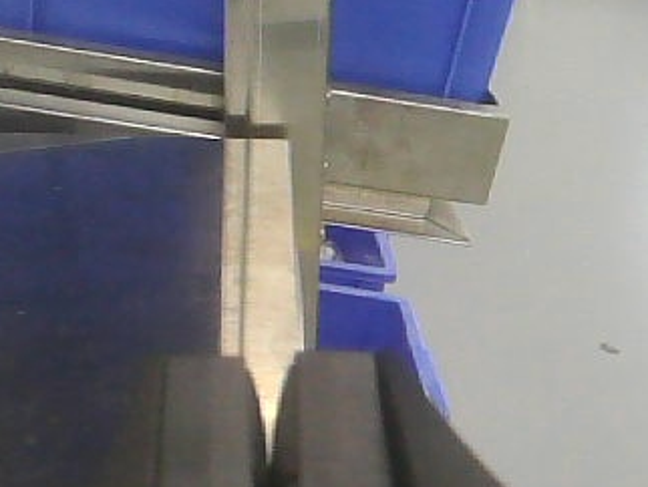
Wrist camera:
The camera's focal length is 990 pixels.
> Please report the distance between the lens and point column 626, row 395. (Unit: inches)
Approximately 65.0 inches.
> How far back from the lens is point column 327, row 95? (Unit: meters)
Maybe 0.602 meters.
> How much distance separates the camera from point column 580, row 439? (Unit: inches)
60.9 inches from the camera.
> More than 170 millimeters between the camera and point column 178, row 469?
no
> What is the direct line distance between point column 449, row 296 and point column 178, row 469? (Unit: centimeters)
Somewhere around 182.3 centimeters.
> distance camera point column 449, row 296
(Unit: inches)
Looks like 74.7 inches.
